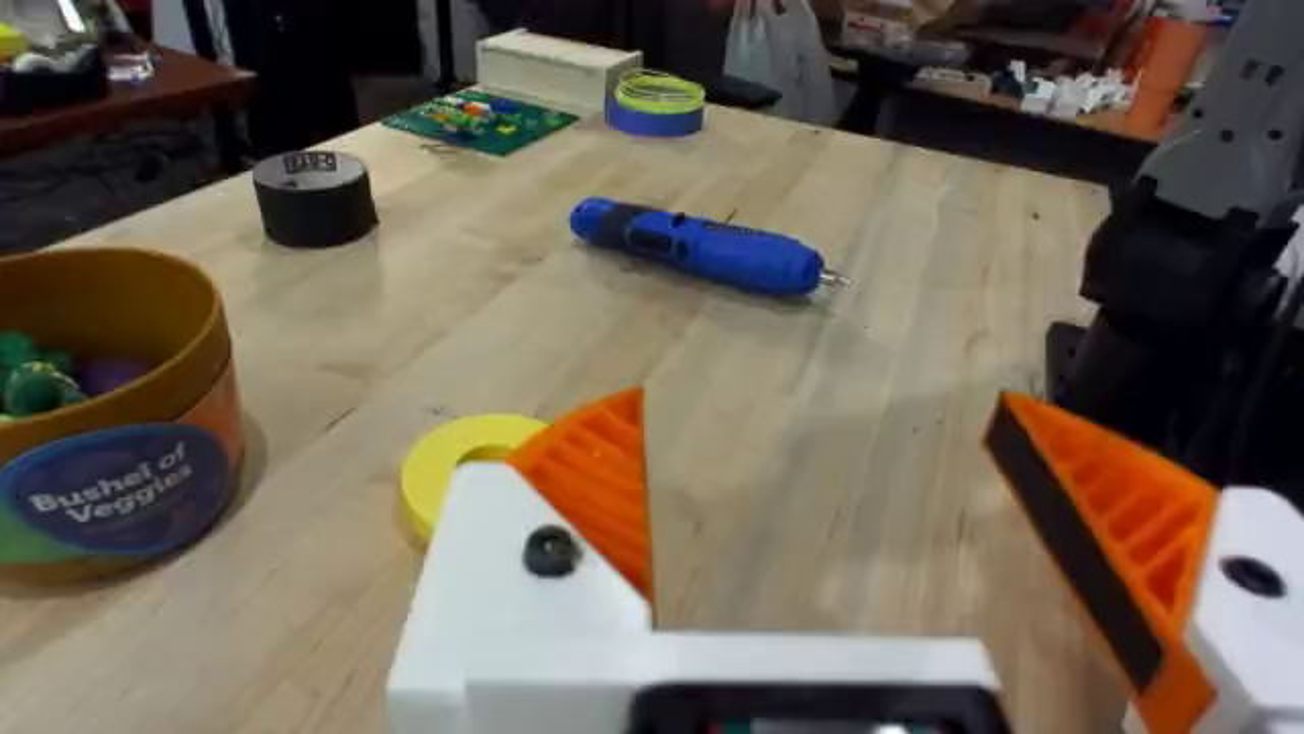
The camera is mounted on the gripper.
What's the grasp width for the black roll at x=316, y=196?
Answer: ~0.082m.
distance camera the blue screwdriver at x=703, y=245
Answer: ~0.564m.
